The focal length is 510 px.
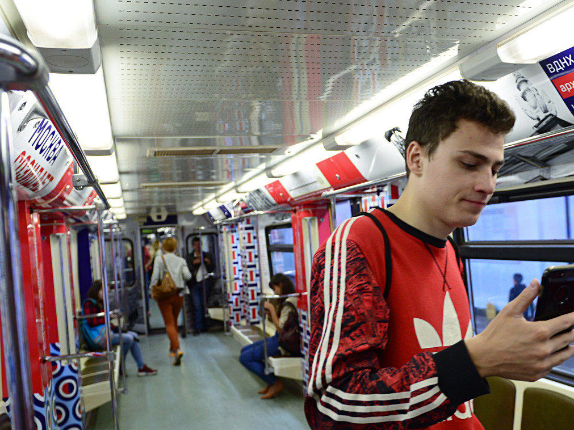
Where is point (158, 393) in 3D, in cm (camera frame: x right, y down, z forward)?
(-163, 229, 662)

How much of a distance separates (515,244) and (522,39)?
1.59 m

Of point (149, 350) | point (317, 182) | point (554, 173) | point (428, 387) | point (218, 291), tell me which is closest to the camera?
point (428, 387)

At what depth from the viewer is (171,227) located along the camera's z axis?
13530 millimetres

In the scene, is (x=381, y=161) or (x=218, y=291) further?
(x=218, y=291)

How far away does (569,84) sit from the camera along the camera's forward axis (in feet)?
6.99

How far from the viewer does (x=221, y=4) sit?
1.71m

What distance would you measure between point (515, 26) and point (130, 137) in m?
2.71

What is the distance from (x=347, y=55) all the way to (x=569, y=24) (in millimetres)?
891

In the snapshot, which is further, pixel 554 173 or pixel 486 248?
pixel 486 248

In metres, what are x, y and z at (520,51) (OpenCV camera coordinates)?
(0.99, -0.70, 2.13)

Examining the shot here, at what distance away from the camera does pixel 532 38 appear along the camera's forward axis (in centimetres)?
203

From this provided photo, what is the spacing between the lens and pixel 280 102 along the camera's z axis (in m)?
3.09

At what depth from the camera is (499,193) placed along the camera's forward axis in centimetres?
340

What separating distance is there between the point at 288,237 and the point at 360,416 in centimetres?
783

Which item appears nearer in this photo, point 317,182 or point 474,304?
point 474,304

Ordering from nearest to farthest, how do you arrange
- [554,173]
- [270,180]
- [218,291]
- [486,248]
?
[554,173], [486,248], [270,180], [218,291]

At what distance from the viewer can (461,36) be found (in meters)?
2.10

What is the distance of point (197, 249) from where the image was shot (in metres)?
12.1

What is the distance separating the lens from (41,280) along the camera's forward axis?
434cm

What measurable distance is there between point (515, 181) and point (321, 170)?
2.29m

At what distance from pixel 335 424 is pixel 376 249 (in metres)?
0.36

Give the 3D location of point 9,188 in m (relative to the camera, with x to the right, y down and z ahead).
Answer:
(-0.34, -0.03, 0.66)
